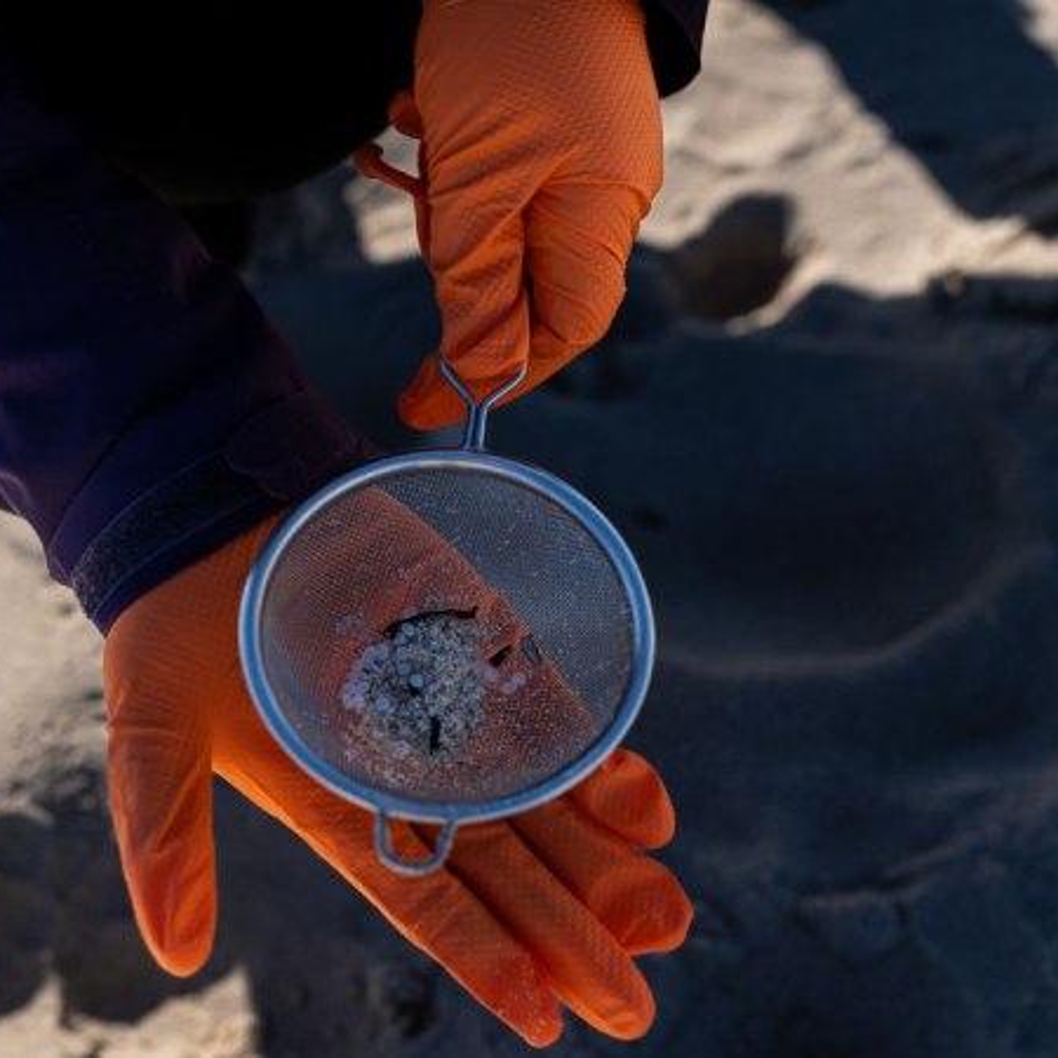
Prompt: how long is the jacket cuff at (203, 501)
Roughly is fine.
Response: Estimated 9 centimeters.

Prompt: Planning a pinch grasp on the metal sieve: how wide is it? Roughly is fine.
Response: Roughly 13 centimeters.

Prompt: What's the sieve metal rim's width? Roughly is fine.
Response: 12 centimeters

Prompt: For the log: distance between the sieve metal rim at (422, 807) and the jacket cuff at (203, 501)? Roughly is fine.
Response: Straight line: 11 centimeters.

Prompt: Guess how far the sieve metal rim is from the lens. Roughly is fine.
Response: That's 38 centimeters.

